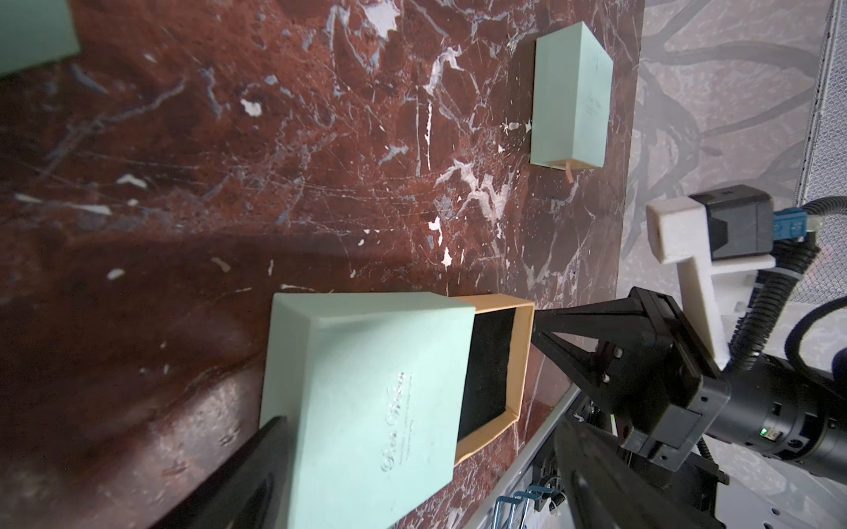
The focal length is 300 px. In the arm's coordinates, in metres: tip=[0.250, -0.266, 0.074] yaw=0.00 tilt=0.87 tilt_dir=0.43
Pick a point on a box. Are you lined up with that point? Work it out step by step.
Box: at (366, 366)
Going straight down, the gripper lands at: (371, 397)
Offset right in the picture ≈ -0.002 m
Offset up in the picture ≈ 0.013 m
Picture right, in the arm's axes = (cos(yaw), sin(yaw)) = (cos(0.00), sin(0.00)) = (1.000, 0.000)
Picture up, in the arm's axes = (-sin(yaw), cos(yaw)) = (0.000, 1.000)
Move = offset right · picture right + offset up · picture up = -0.002 · (1.000, 0.000) + 0.013 · (0.000, 1.000) = (-0.002, 0.013) m
New position = tip + move = (0.250, -0.266) + (-0.002, 0.013) = (0.248, -0.253) m
Distance to move = √((-0.002)² + 0.013²) = 0.013 m
Lined up (within 0.02 m)? 0.013 < 0.02, so yes
